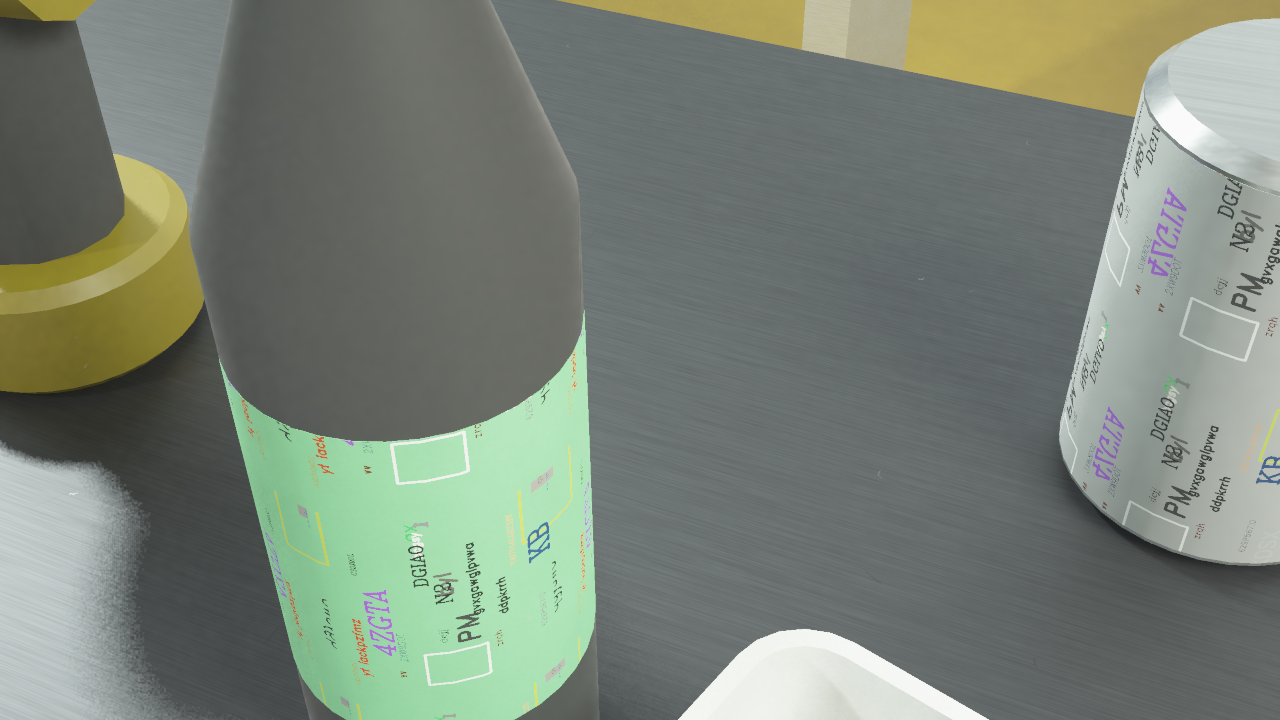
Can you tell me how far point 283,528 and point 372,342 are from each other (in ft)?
0.169

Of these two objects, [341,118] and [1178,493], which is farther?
[1178,493]

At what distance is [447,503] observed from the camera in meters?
0.230

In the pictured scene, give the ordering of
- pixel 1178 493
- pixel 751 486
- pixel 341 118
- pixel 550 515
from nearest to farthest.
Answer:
pixel 341 118 < pixel 550 515 < pixel 1178 493 < pixel 751 486

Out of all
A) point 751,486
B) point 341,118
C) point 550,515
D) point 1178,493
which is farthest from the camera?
point 751,486

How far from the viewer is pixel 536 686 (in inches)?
10.62

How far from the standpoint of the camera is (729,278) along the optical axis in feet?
1.443

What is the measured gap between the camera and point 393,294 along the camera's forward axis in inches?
8.02

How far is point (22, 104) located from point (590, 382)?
16.1 centimetres

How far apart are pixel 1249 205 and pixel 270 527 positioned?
197 mm

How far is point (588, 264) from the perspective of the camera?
446mm

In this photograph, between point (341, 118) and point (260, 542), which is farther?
point (260, 542)

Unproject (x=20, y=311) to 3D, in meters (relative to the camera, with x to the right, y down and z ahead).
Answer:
(-0.160, -0.013, 0.379)

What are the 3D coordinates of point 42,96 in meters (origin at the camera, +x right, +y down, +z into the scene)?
(-0.149, -0.066, 0.364)

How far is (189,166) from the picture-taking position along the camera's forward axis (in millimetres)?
489

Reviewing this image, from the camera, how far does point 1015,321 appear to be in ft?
1.390

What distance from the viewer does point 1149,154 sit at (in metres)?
0.310

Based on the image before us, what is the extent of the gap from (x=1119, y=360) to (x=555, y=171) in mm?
172

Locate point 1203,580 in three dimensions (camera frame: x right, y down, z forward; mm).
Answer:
(134, 52, 348)

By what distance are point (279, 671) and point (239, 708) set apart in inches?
0.48

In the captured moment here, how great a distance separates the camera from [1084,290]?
1.426 feet

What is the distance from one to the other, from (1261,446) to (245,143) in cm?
23.2

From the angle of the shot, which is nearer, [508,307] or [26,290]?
[508,307]
